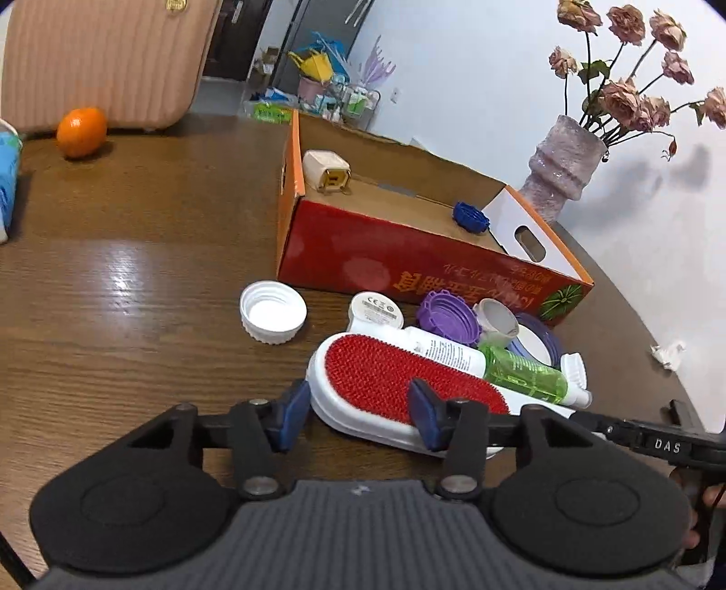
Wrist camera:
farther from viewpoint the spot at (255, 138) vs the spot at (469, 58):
The spot at (469, 58).
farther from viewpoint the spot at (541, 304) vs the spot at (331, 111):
The spot at (331, 111).
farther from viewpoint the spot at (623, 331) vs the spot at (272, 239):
The spot at (623, 331).
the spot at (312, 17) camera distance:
197.3 cm.
